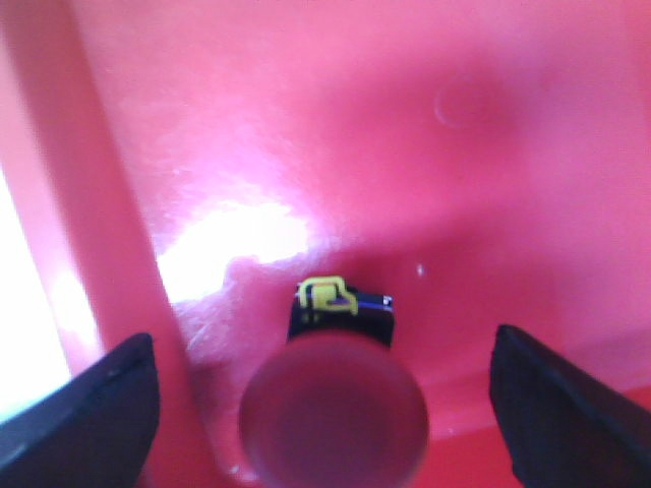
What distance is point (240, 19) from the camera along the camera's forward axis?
0.555 ft

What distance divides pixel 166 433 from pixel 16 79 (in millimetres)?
114

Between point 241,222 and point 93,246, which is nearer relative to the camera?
point 93,246

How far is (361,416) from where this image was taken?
0.098m

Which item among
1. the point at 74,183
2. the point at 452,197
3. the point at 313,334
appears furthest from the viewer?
the point at 452,197

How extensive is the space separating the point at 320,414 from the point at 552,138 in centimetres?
12.6

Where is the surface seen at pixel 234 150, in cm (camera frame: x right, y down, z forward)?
(-3.0, -2.8, 17.3)

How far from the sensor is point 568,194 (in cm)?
17.2

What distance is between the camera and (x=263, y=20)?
169 mm

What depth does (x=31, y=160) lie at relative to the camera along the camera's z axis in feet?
0.470

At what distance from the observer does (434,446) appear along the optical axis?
6.78 inches

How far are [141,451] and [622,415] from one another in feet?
0.290

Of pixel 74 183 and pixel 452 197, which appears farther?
pixel 452 197

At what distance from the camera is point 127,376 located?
3.79 inches

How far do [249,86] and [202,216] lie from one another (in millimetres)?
47

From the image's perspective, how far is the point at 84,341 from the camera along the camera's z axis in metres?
0.146

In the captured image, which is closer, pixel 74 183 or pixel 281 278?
pixel 74 183

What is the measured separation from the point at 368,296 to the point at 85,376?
0.253ft

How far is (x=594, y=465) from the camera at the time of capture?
0.251 feet

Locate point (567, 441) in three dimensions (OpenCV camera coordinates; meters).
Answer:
(0.041, 0.035, 0.085)

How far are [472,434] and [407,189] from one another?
0.283 feet

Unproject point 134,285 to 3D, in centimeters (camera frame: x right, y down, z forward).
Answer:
(-6.1, 1.7, 16.5)

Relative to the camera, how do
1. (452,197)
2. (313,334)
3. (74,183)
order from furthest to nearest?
(452,197) → (74,183) → (313,334)
